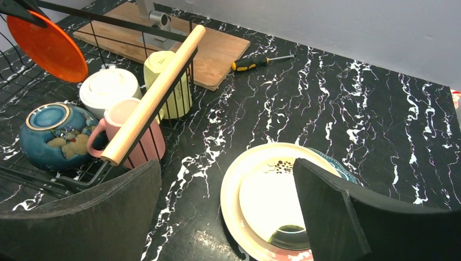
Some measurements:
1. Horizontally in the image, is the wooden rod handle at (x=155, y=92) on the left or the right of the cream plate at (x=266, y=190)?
left
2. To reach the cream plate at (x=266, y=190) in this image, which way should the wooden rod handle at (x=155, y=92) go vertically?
down
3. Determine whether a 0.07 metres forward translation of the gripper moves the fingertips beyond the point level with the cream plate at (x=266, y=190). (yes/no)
no
